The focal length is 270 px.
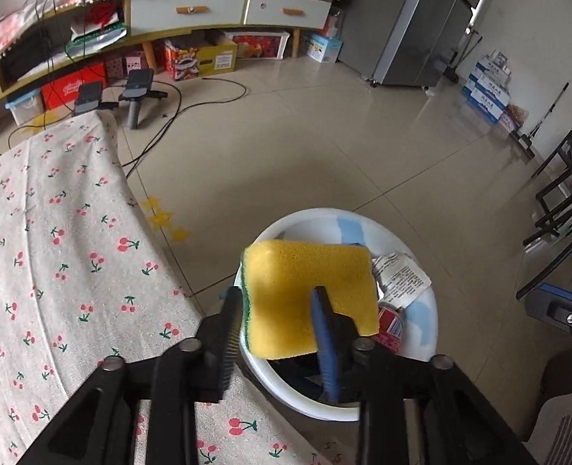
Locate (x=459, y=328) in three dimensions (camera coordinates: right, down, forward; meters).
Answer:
(0.487, 0.269, 0.587)

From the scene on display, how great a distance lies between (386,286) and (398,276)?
0.017 metres

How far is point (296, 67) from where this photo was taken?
1197 mm

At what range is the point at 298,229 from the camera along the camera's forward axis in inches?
9.61

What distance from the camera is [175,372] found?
61 mm

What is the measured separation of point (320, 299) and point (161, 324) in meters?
0.111

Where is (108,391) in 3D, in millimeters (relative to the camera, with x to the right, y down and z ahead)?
(-47, 43, 49)

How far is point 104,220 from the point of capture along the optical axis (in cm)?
17.9

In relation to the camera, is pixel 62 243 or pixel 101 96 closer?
pixel 62 243

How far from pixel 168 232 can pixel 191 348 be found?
520mm

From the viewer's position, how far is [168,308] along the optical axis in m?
0.160

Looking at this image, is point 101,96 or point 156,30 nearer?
point 101,96

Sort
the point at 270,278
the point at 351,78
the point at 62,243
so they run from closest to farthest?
the point at 270,278, the point at 62,243, the point at 351,78

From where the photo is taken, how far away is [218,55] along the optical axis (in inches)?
35.36

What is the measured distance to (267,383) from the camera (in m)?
0.150

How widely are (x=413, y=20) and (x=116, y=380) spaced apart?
1.632 meters

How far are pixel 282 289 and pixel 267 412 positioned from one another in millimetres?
88

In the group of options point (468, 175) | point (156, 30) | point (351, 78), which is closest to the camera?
point (156, 30)

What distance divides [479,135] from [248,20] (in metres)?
1.825

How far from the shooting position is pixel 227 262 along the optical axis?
0.538 m

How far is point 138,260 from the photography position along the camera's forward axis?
0.563 feet

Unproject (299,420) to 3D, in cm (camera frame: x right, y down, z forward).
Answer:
(2.0, 25.4, 29.0)

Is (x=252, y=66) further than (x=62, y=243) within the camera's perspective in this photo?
Yes
